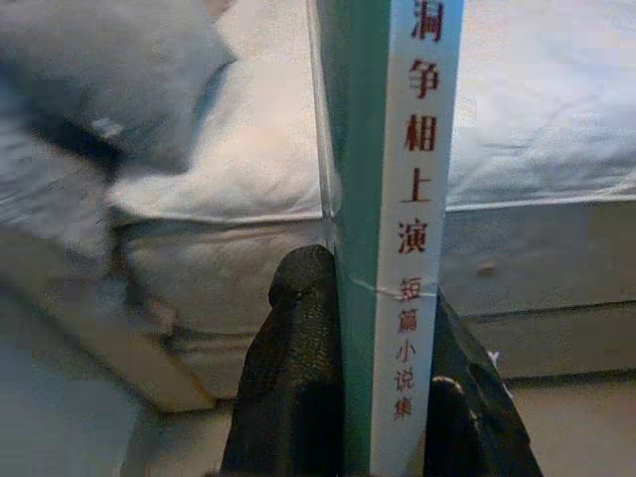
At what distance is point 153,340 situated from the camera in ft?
2.25

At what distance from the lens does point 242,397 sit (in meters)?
0.06

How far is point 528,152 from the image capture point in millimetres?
489

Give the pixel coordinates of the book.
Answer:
(397, 149)

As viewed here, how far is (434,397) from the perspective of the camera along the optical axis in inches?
2.40

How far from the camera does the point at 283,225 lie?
21.04 inches

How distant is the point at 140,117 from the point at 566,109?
21.22 inches

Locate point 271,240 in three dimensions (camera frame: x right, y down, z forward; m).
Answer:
(-0.068, -0.002, 0.549)

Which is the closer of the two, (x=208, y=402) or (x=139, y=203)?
(x=139, y=203)

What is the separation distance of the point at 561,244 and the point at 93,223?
630 mm

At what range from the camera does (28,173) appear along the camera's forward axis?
477mm

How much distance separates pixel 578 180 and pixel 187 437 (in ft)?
2.89

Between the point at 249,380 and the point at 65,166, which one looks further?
the point at 65,166

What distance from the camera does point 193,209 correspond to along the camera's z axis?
1.760ft

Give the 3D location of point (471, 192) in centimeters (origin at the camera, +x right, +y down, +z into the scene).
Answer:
(18.8, -6.3, 50.2)

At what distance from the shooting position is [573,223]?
1.692ft

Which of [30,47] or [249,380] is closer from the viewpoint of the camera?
[249,380]

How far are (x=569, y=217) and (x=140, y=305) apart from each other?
2.049 ft
